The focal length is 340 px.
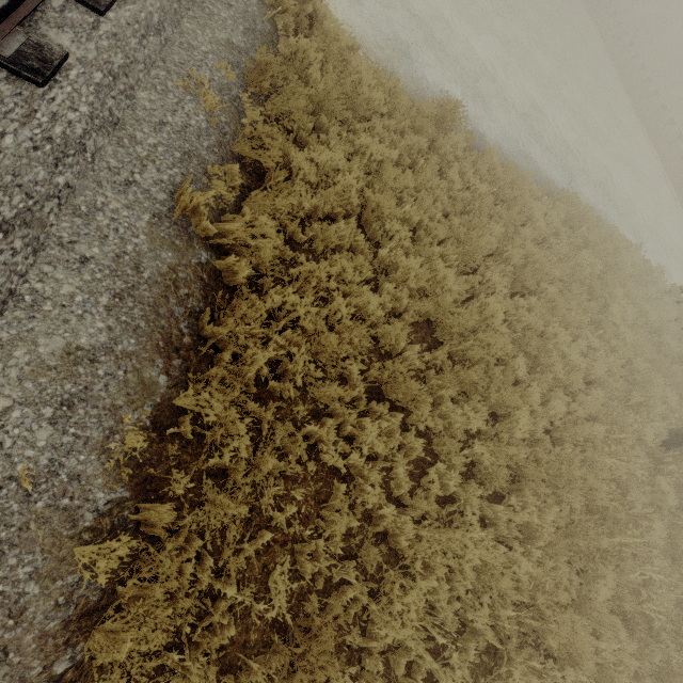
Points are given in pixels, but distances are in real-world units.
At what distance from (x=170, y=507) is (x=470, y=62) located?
15.8 metres

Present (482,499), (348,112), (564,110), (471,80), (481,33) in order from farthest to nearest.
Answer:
1. (564,110)
2. (481,33)
3. (471,80)
4. (348,112)
5. (482,499)

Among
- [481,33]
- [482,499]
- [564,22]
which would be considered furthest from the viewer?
[564,22]

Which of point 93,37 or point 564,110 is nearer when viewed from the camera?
point 93,37

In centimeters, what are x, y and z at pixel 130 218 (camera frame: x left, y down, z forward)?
(208, -122, 337)

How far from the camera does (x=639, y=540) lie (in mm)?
5836

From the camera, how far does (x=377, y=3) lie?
966 centimetres

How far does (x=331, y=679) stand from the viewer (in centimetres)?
322

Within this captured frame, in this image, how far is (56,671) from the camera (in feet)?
7.58

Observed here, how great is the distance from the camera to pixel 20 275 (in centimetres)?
275

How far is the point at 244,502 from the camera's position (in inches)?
127

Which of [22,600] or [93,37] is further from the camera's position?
[93,37]

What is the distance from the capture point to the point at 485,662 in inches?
169

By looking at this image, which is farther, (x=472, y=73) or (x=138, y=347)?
(x=472, y=73)

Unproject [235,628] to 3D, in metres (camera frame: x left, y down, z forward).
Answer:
(0.98, 2.63, 3.14)

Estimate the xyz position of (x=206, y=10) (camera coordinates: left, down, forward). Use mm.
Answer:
(1953, -4795, 4941)

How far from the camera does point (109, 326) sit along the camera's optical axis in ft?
9.76

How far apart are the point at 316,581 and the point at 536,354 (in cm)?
599

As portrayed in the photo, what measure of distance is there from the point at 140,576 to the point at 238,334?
2176mm

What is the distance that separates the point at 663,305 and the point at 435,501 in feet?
40.2

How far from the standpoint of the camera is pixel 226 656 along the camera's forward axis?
3.04 meters

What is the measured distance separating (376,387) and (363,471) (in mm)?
1224

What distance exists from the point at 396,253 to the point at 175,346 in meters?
3.70
